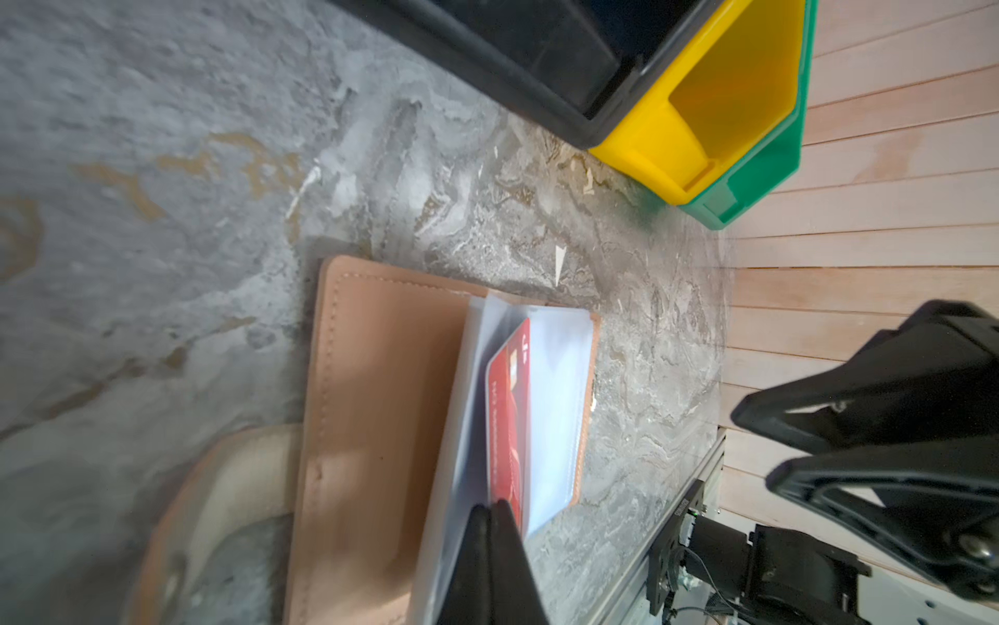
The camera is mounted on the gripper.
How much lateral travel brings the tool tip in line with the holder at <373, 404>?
For the holder at <373, 404>: 3.4 cm to the left.
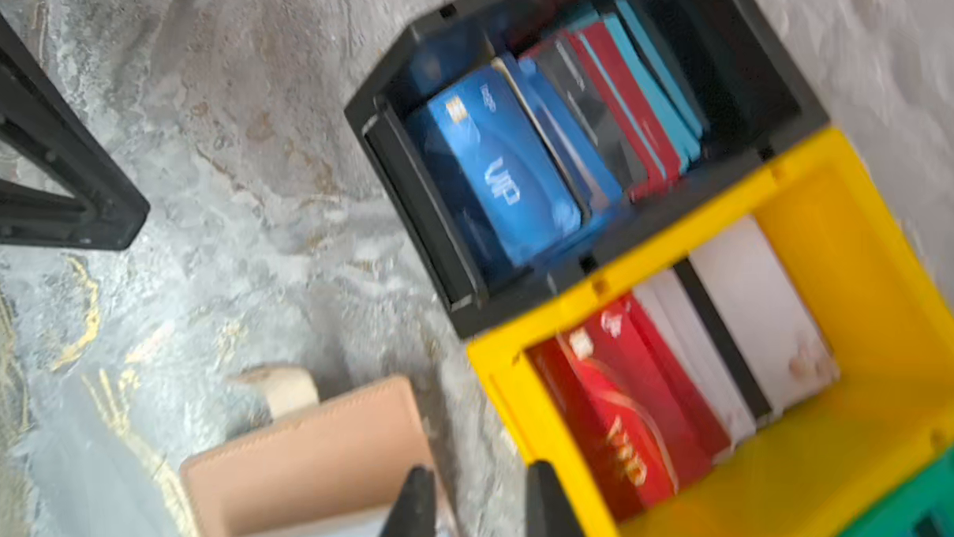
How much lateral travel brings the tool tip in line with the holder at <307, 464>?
For the holder at <307, 464>: 8.2 cm to the left.
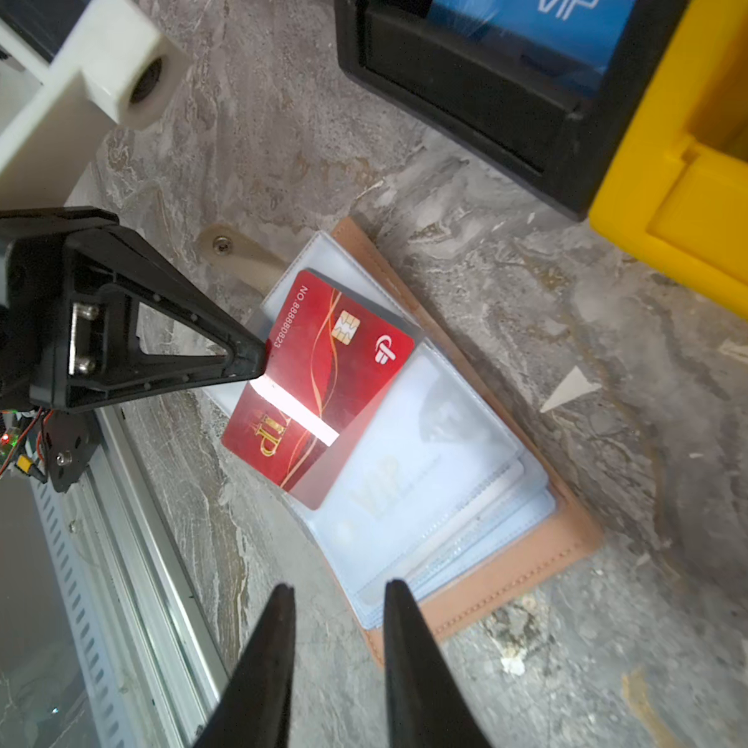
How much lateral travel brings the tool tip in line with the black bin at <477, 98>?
For the black bin at <477, 98>: 4.3 cm to the right.
